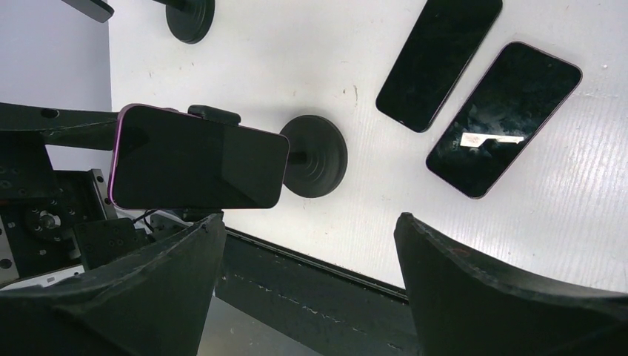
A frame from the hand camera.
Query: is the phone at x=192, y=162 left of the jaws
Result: yes
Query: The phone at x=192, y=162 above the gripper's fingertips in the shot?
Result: yes
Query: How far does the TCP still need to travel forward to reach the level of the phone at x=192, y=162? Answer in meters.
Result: 0.08 meters
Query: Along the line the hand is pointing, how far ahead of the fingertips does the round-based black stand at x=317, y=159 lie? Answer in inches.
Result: 8 inches
